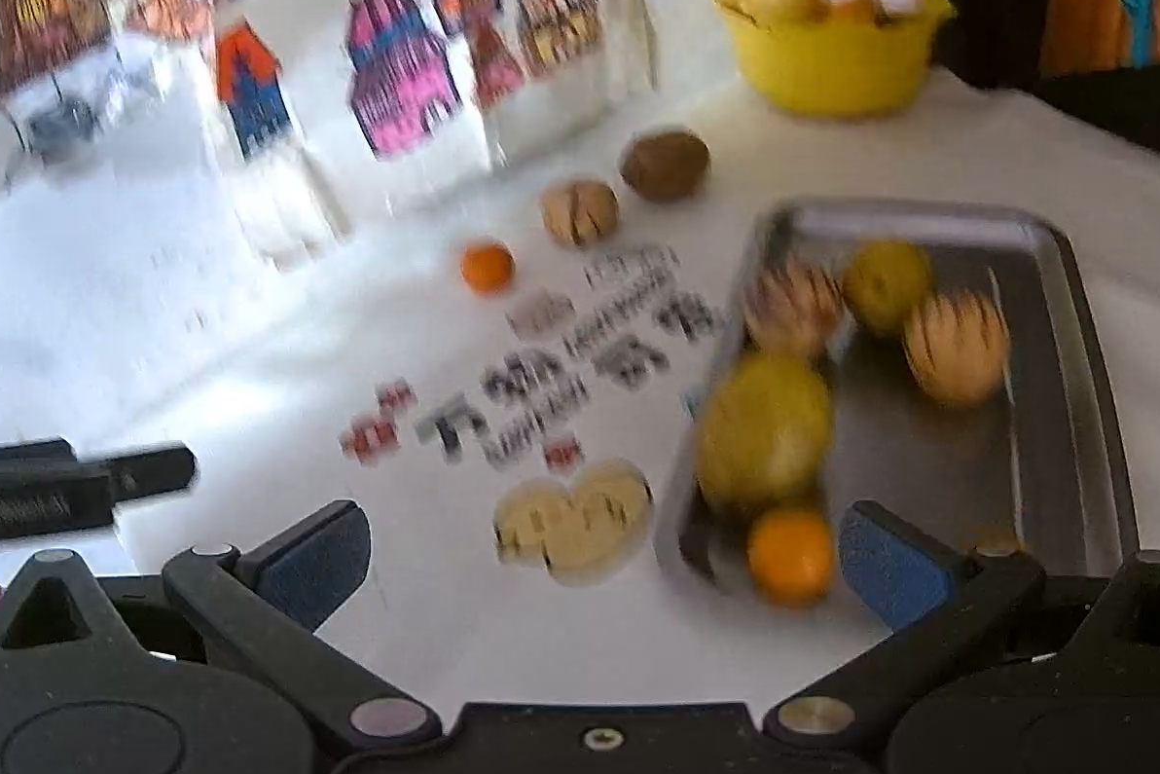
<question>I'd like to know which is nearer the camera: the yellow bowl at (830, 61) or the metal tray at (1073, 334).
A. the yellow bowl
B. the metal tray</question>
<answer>B</answer>
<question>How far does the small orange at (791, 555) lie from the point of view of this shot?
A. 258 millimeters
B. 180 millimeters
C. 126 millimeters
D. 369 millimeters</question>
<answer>A</answer>
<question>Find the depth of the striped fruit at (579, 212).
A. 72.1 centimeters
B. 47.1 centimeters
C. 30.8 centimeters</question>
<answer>B</answer>
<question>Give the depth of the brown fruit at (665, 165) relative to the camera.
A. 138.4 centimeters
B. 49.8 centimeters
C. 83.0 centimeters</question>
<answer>B</answer>
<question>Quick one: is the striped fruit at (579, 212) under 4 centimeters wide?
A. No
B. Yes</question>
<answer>A</answer>
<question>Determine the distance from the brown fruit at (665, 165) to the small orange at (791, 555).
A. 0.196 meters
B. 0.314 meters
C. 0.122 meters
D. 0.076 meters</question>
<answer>B</answer>
